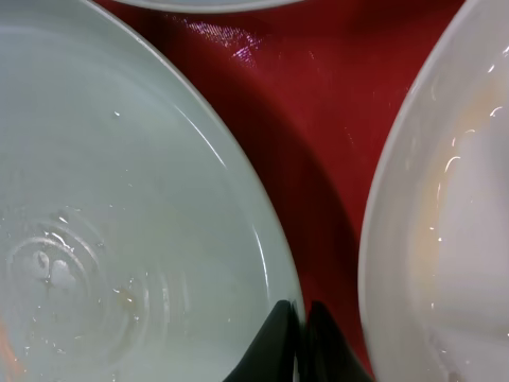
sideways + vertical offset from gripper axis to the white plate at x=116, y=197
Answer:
left by 5.6 cm, up by 2.6 cm
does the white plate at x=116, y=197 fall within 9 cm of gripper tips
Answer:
yes
